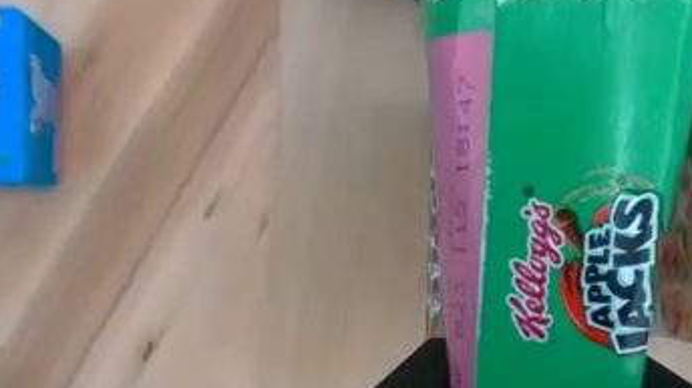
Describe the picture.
A green Apple Jacks package with a pink side is seen close up over a light wooden surface, with part of a blue object at the left edge.

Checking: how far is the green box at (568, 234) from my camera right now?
0.074 metres

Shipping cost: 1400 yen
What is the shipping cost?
1400 yen

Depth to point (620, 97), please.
0.070 metres

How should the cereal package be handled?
Gently, without crushing it.

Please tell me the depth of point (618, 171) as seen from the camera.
0.071 metres

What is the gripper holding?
It appears to be holding a green Kellogg's Apple Jacks package.

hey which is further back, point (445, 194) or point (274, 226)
Point (274, 226)

